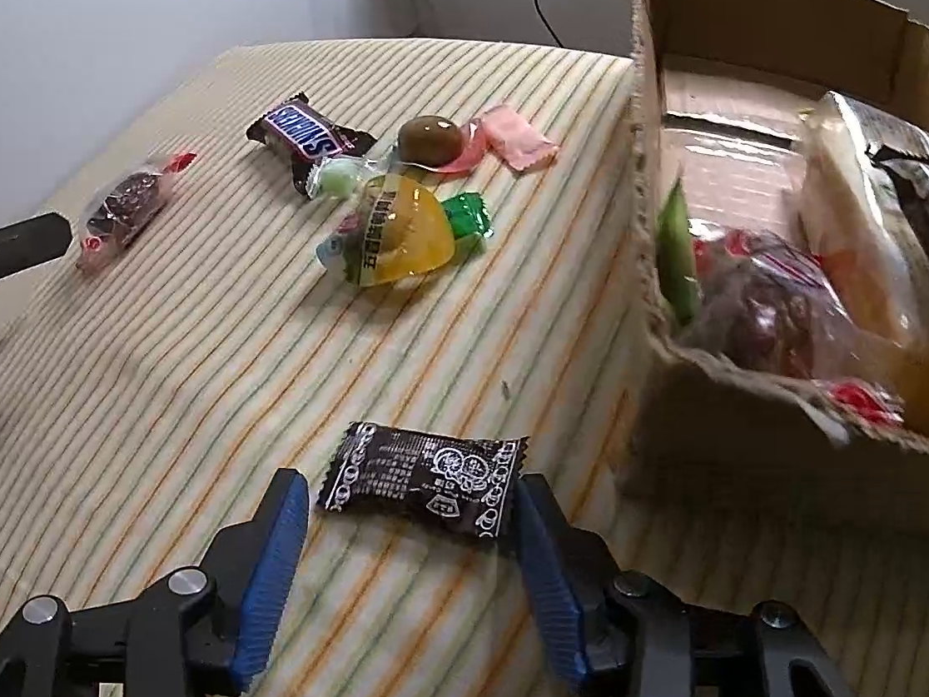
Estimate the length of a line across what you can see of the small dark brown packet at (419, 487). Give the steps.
Physical size ≈ 2.2 cm
Edges: (416, 518), (427, 433)
Size in the image = √((427 − 416)² + (518 − 433)²) = 86 px
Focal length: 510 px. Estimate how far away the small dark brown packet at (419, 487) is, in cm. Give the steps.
Depth = focal length × physical size / size in the image = 510 × 2.2 / 86 = 13.0 cm
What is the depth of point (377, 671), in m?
0.105
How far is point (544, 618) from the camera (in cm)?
8.5
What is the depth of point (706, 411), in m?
0.073
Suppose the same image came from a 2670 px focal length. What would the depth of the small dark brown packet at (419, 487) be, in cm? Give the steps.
Depth = focal length × physical size / size in the image = 2670 × 2.2 / 86 = 68.3 cm
